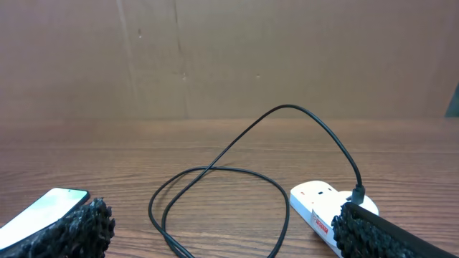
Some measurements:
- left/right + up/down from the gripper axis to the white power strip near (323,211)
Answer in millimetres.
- right: 107 mm, down: 124 mm
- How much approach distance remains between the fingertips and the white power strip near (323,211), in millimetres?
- 128 mm
